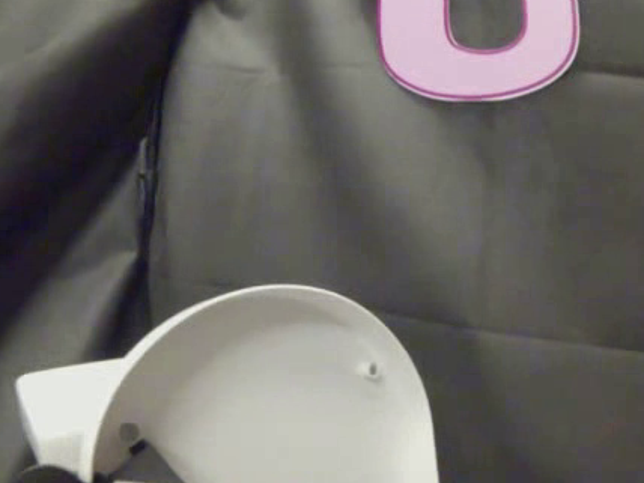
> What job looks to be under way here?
No clear task can be made out from this view.
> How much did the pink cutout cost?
Can't tell from the photo.
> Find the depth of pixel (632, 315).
about 446 mm
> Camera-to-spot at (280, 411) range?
about 333 mm
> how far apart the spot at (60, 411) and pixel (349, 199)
about 460 mm
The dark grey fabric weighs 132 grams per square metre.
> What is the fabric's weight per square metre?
132 grams
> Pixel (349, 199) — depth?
about 634 mm
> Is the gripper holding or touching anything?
Nothing that can be clearly seen.
